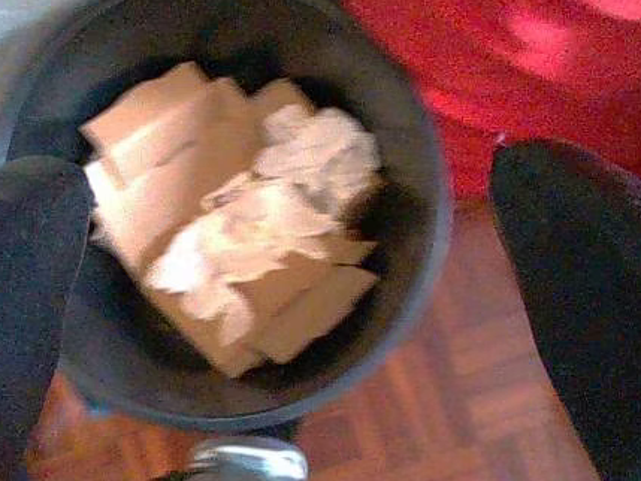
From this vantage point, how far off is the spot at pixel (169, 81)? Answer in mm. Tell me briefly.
444mm.

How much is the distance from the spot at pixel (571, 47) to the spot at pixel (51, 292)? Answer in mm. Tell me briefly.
Just about 281mm.

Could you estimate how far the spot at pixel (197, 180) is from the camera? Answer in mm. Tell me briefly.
476mm or so.

